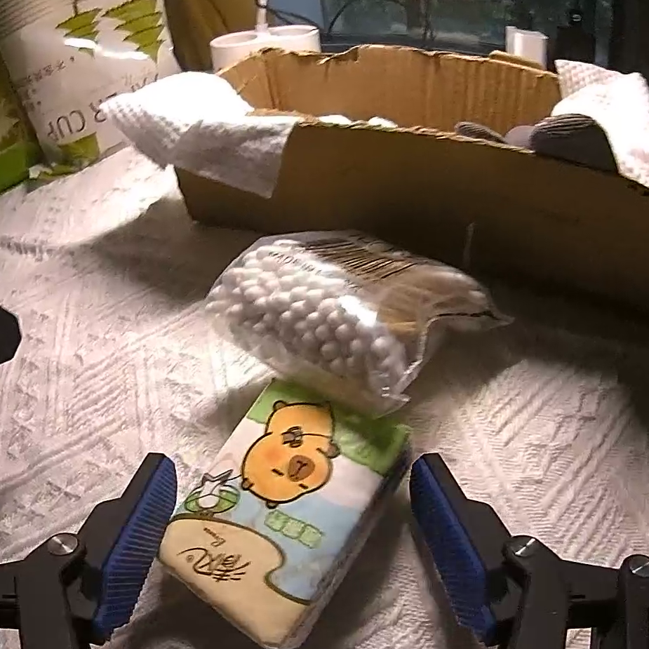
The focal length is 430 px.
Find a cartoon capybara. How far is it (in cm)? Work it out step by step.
Pixel: (290, 457)
Edge pixels: (262, 435), (330, 475)
Size in pixels = √((330 − 262)² + (475 − 435)²) = 79 px
True size ≈ 2.1 cm
Depth = focal length × true size / size in pixels = 430 × 2.1 / 79 = 11.4 cm
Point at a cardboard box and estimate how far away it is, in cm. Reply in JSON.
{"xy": [473, 196], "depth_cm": 14.4}
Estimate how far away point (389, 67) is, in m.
0.221
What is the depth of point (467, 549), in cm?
7.4
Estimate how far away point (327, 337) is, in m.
0.108
